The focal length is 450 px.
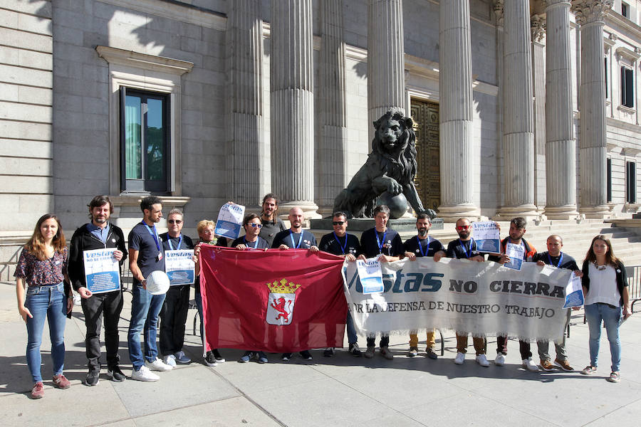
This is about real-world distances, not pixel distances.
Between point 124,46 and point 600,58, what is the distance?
24826 millimetres

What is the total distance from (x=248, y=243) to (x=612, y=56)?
35.2 m

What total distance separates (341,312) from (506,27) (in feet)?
63.1

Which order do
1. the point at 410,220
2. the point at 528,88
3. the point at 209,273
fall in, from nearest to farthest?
the point at 209,273
the point at 410,220
the point at 528,88

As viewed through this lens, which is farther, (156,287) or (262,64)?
(262,64)

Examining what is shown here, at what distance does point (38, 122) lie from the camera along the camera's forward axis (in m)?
12.3

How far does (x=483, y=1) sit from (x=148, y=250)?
25.7 m

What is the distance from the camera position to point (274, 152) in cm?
1352

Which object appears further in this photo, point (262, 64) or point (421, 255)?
point (262, 64)

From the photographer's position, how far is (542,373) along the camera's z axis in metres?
5.48

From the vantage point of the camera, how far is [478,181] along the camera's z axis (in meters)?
24.4

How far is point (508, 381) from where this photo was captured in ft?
16.9

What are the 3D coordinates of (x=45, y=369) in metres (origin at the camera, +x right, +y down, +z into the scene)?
(-3.24, 1.84, 5.28)

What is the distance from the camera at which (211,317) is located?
230 inches

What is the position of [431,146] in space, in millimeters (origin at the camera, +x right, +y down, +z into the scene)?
(5693, -3437, 22875)

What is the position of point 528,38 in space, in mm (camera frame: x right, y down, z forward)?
(9263, -7833, 19984)

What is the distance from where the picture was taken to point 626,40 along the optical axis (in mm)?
32469

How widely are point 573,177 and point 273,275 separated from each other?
69.7 ft

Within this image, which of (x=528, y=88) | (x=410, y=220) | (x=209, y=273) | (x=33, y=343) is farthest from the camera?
(x=528, y=88)

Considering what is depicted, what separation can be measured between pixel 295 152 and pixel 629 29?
105ft

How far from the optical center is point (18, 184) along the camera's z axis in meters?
11.9

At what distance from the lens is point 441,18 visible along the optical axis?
17594 millimetres

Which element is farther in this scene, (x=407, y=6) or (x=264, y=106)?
(x=407, y=6)
